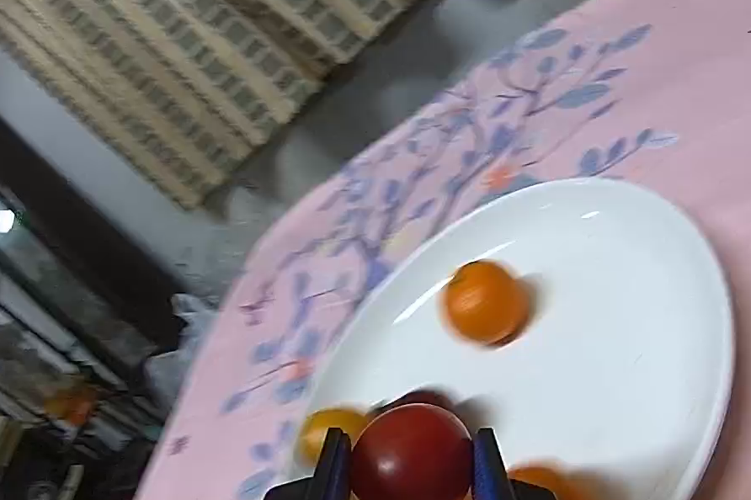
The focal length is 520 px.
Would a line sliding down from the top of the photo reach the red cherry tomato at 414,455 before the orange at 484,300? No.
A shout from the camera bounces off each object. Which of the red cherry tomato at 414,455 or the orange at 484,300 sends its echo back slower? The orange.
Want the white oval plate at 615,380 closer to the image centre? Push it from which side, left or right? Right.
